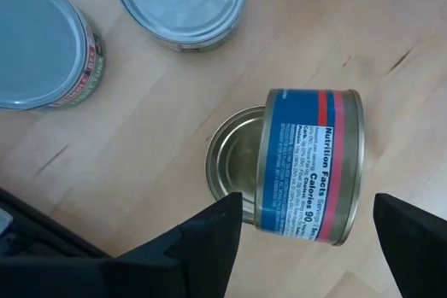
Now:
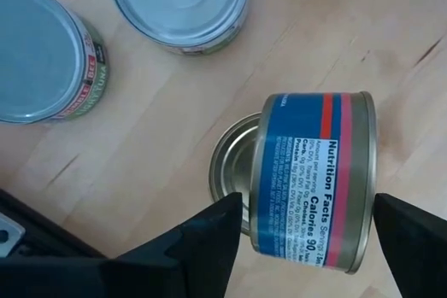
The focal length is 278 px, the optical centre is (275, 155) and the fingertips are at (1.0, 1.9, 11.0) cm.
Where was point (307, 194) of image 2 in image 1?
[307, 171]
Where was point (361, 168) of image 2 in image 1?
[352, 151]
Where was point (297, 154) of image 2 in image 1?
[299, 138]
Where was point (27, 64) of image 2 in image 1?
[28, 51]
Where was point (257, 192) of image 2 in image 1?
[264, 169]
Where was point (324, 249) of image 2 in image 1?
[319, 220]
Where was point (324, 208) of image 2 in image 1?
[321, 184]
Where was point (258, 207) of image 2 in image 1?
[264, 183]
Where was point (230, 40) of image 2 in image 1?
[225, 40]
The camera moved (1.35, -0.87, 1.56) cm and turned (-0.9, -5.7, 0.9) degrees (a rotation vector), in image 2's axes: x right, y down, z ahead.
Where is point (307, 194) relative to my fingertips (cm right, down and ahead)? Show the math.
Match in image 1: (307, 171)
Lens distortion: small
Corrected for the turn = (307, 171) rotated by (0.9, 5.7, -0.9) degrees = (336, 166)
Disparity in x = 336 - 307 = 29 px
Pixels from centre = 336 - 275 = 61 px
Depth = (focal length * move right - pixels from centre * move ahead) / disparity = (278 * 1.35 - 61 * 1.56) / 29 = (375.3 - 95.16) / 29 = 280.14 / 29 = 9.7 cm
Right of the camera = (x - centre x) * depth / focal length = (307 - 275) * 9.7 / 278 = 1.1 cm
Down from the camera = (y - centre y) * depth / focal length = (194 - 155) * 9.7 / 278 = 1.4 cm
From the fingertips = (right, down, depth) - fingertips = (1.1, 1.4, 9.7) - (1.0, 1.9, 11.0) = (0.1, -0.5, -1.3) cm
Would closing now pinch that exact spot? yes
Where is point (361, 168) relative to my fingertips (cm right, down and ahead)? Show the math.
Match in image 1: (352, 151)
Lens distortion: small
Corrected for the turn = (352, 151) rotated by (0.9, 5.7, -0.9) degrees = (383, 145)
Disparity in y = 145 - 168 = -23 px
Pixels from centre = 145 - 155 = -10 px
Depth = (focal length * move down - pixels from centre * move ahead) / disparity = (278 * (-0.87) - (-10) * 1.56) / (-23) = (-241.86 - (-15.6)) / (-23) = -226.26 / (-23) = 9.8 cm
Right of the camera = (x - centre x) * depth / focal length = (361 - 275) * 9.8 / 278 = 3.0 cm
Down from the camera = (y - centre y) * depth / focal length = (168 - 155) * 9.8 / 278 = 0.5 cm
From the fingertips = (right, down, depth) - fingertips = (3.0, 0.5, 9.8) - (1.0, 1.9, 11.0) = (2.0, -1.4, -1.2) cm
Would closing now pinch that exact spot? maybe
